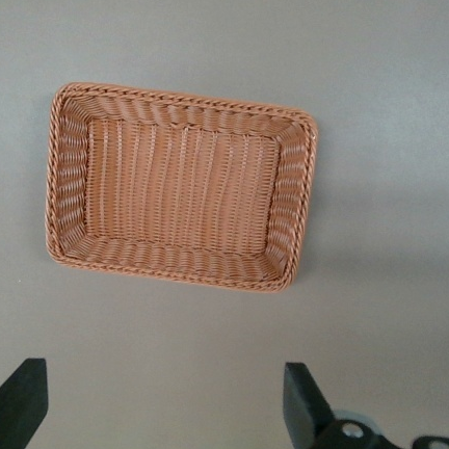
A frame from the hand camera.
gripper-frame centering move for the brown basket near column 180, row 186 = left 0.7 centimetres and up 9.1 centimetres
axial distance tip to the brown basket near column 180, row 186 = 43.1 centimetres
